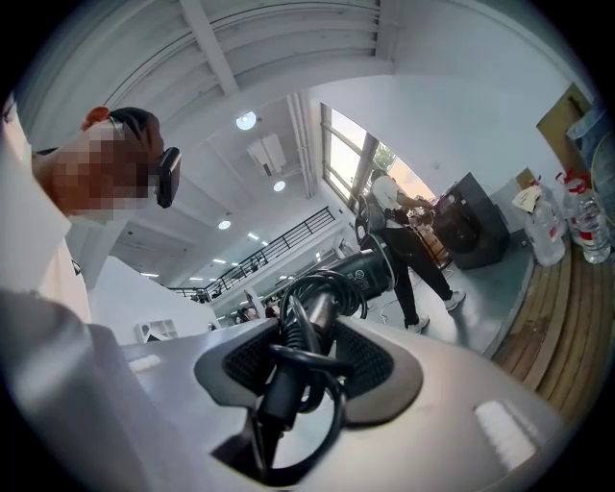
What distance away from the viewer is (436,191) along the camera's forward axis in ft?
5.58

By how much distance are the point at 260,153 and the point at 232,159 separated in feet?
3.50

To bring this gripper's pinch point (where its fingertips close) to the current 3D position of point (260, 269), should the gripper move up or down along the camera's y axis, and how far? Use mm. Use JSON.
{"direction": "down", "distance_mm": 991}

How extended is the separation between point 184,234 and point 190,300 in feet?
10.87

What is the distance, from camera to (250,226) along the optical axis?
22.602ft

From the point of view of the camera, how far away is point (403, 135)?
5.386 ft

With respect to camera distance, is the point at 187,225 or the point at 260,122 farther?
the point at 187,225

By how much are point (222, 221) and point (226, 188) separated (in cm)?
136.0

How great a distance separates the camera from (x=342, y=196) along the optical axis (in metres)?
5.54

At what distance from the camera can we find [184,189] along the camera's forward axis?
4093 millimetres

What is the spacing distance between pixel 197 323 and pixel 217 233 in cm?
445.0

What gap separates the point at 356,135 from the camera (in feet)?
9.45

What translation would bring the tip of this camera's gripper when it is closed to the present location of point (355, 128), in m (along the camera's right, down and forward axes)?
(1.140, -2.771, 2.623)

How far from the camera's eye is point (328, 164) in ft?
16.53

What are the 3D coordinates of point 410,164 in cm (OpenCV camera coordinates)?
(168.4, -130.4, 186.3)

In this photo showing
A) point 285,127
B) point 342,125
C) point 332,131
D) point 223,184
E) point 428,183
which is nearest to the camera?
point 428,183

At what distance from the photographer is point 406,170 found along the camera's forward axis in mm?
2293

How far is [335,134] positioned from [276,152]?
207.1 cm

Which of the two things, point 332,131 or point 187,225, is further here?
point 187,225

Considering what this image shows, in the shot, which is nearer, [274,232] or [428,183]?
[428,183]

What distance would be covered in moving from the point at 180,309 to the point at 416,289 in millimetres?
5540

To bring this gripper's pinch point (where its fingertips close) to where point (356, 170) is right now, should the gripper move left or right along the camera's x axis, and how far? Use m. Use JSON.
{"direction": "right", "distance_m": 1.419}

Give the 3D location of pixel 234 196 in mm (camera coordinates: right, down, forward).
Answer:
(-2997, -2085, 5620)

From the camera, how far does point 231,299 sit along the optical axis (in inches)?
239.92

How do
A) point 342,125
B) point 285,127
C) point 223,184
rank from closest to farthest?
point 342,125
point 285,127
point 223,184

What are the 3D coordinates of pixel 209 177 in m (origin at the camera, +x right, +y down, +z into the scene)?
(-3.388, -2.424, 4.317)

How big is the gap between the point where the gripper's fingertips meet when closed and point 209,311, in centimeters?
607.6
